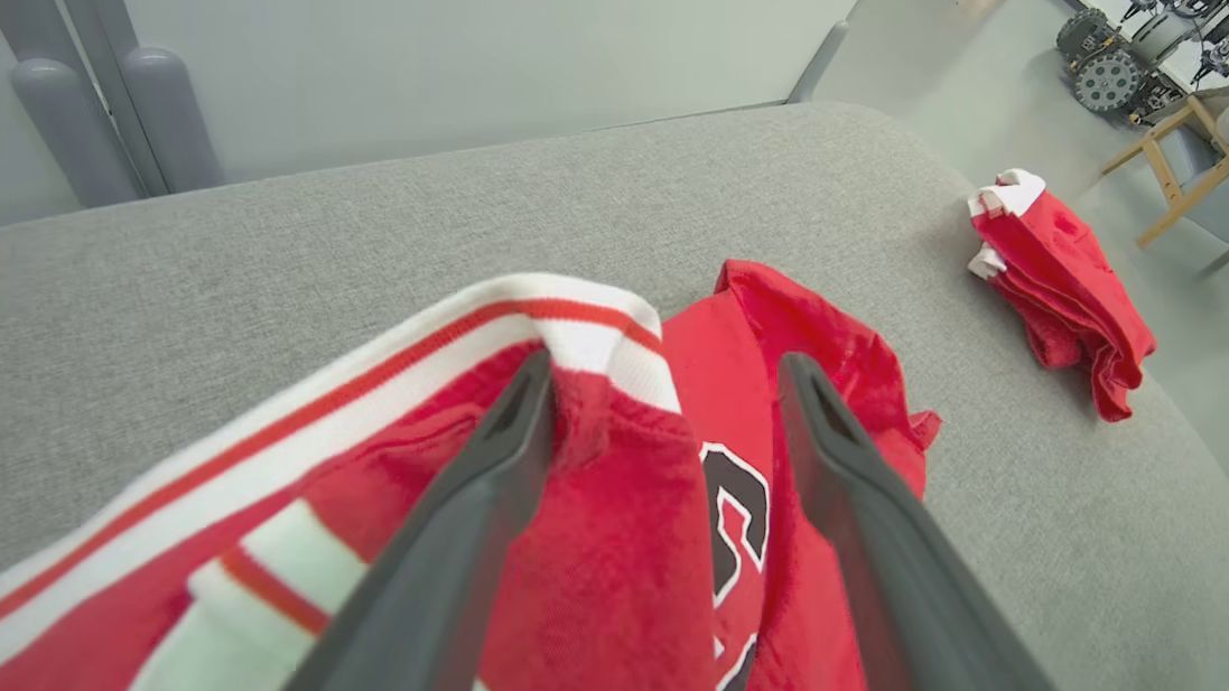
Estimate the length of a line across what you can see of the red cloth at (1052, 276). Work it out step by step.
True span ≈ 17.1 cm
Edges: (996, 185), (1127, 396)
Apparent span = √((1127 - 996)² + (396 - 185)²) = 248 px
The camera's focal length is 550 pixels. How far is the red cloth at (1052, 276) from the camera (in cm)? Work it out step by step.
Distance from the camera = focal length · true span / apparent span = 550 · 17.1 / 248 = 37.9 cm
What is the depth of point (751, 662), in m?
0.166
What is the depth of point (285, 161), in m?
0.548
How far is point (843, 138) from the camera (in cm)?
47.6
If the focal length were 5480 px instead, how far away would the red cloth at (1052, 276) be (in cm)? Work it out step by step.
Distance from the camera = focal length · true span / apparent span = 5480 · 17.1 / 248 = 377.9 cm
